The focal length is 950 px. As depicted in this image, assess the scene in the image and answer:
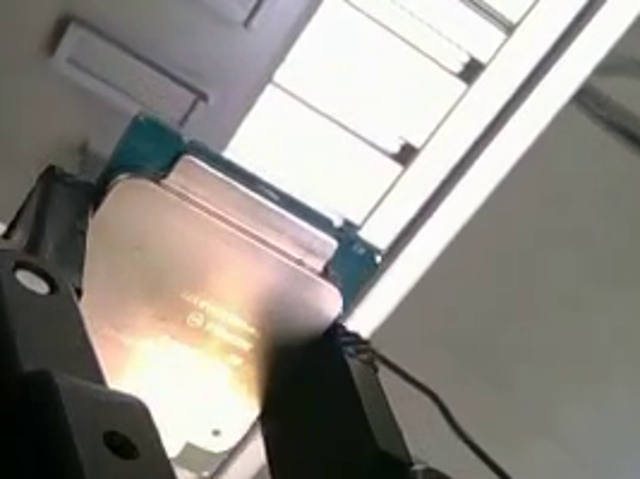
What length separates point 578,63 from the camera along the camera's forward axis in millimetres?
387

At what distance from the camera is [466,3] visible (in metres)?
0.372

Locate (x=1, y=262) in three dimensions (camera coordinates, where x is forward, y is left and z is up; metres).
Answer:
(0.105, 0.036, -0.002)

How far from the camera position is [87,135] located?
14.19 inches

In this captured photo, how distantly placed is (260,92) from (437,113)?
2.83 inches

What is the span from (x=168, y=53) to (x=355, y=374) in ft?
0.771

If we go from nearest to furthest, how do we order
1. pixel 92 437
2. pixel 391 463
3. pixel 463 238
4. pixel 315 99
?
pixel 92 437 < pixel 391 463 < pixel 315 99 < pixel 463 238

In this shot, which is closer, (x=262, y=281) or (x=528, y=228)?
(x=262, y=281)

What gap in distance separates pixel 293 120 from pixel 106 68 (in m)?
0.078

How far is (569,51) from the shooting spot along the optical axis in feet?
1.258

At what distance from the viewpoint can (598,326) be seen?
1465mm

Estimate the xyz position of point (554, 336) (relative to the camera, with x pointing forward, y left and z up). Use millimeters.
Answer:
(1461, -341, -146)

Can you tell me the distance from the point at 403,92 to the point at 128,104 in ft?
0.354

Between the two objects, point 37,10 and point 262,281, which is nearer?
point 262,281

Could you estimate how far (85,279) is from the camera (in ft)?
0.457

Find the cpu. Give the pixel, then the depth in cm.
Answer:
(204, 302), 14.5 cm

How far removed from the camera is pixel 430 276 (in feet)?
4.551

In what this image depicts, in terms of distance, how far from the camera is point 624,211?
4.537ft
